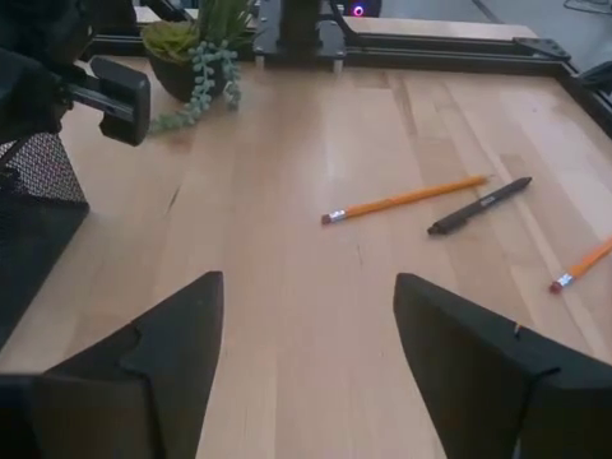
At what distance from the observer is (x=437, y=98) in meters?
0.542

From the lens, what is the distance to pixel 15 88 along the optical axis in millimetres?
228

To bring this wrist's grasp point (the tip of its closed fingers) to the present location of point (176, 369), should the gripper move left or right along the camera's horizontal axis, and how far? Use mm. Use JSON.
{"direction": "left", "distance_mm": 24}

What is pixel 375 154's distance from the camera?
0.444 metres

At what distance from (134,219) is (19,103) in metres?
0.134

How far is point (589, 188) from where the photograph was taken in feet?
1.424

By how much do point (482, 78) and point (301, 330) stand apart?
48.2 centimetres

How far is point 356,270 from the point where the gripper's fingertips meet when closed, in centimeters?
22.7

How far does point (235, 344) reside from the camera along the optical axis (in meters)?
0.279

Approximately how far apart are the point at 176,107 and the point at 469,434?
0.474 m

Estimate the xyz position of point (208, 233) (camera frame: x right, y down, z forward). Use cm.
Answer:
(-8.3, 0.4, 34.7)

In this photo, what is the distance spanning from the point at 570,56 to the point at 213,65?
49.7 centimetres

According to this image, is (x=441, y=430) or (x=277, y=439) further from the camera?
(x=277, y=439)

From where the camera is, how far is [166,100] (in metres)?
0.486

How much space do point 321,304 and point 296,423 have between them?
8.8cm

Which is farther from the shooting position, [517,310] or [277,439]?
[517,310]

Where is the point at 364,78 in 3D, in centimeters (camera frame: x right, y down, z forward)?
(7.7, -20.3, 56.5)

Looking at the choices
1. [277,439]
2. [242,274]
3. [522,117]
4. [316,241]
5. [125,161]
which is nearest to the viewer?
[277,439]

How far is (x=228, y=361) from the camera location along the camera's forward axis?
0.270 metres

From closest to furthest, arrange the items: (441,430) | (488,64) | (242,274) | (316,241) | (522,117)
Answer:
1. (441,430)
2. (242,274)
3. (316,241)
4. (522,117)
5. (488,64)

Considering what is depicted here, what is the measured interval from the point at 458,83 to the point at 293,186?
321 millimetres

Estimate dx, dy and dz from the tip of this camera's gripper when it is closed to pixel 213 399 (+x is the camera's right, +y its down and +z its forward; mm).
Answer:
(-60, 86, 142)

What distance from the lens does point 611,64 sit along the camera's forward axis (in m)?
0.552

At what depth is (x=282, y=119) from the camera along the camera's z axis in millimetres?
479

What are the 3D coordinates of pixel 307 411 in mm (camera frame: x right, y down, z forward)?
(1, 111, 254)

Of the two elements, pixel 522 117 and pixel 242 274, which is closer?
pixel 242 274

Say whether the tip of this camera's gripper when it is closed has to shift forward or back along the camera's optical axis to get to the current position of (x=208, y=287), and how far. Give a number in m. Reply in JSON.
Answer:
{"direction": "back", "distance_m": 0.018}
